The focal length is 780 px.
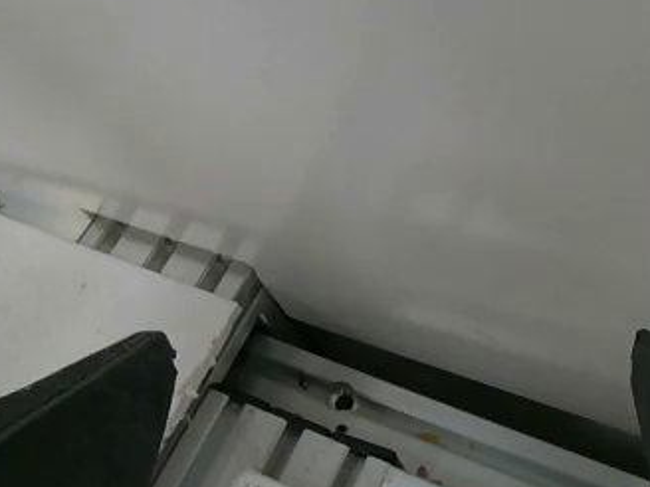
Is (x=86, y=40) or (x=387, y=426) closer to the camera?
(x=86, y=40)

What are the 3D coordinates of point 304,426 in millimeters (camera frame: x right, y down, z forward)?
(-8, 76, 324)

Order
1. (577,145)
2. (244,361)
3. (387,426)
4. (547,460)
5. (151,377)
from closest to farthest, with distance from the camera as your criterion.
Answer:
(151,377) → (577,145) → (547,460) → (387,426) → (244,361)

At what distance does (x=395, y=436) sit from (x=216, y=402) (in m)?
0.077

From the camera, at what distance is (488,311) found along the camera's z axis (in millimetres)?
283

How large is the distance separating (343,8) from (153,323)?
20.2 cm

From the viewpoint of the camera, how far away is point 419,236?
0.845 feet

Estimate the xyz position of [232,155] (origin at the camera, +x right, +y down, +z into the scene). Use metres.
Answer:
(-0.030, -0.030, 0.270)

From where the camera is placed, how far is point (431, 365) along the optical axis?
1.169 ft

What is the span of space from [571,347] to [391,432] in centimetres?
8.8

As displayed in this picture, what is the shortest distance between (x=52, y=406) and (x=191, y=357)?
0.223 metres

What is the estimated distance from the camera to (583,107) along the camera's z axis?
6.69 inches

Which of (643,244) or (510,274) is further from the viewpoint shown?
(510,274)

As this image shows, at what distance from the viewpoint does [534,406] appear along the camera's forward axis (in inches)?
13.22

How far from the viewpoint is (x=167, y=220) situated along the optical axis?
0.352m

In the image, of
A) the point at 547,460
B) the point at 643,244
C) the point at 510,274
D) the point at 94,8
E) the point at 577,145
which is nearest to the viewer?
the point at 577,145

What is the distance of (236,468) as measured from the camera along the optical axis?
31.1cm

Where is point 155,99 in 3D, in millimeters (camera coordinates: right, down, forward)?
(-54, -47, 263)

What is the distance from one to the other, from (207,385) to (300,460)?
5.3cm

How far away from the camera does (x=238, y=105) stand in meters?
0.241

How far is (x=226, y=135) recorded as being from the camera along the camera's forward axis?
260 millimetres

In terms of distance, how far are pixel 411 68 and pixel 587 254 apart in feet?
0.261

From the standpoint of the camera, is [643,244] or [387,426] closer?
[643,244]
